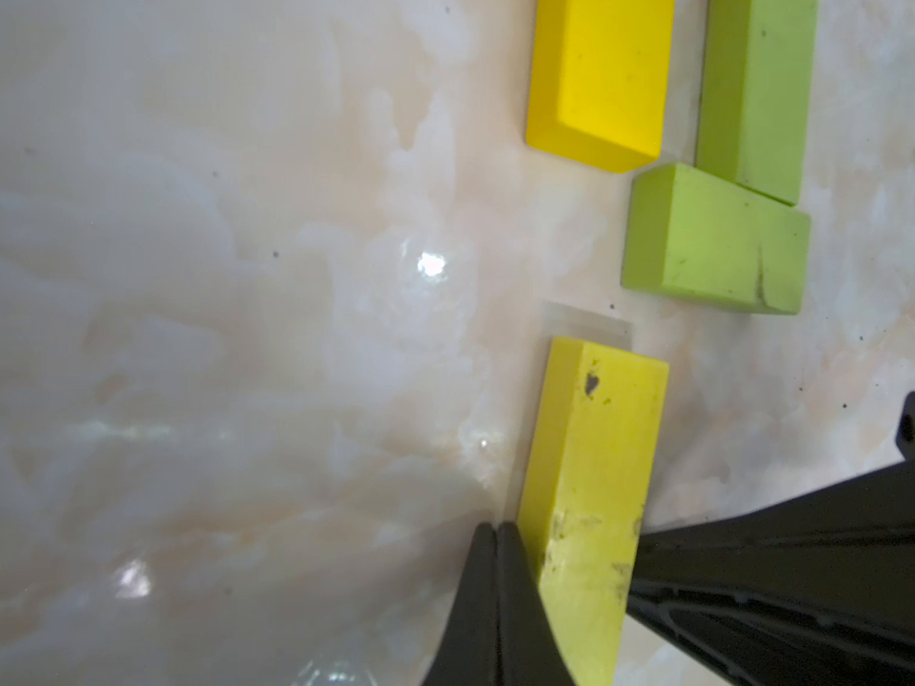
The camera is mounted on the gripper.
Is the deep-yellow block at (600, 67) nearer to the camera than the long lime block at (757, 86), or the other way round? Tell me briefly.

That's the deep-yellow block.

Judging by the image, how wide do you think the short lime block at (717, 240) is (cm)? Tell me briefly.

Approximately 3.2 cm.

Tell me the distance from the viewpoint to the short lime block at (717, 240). (in cm) Tell me briefly.

Close to 10.7 cm.

Quick one: depth of the long yellow block at (594, 468) (cm)? Tell me briefly.

The camera is 9.1 cm from the long yellow block at (594, 468).

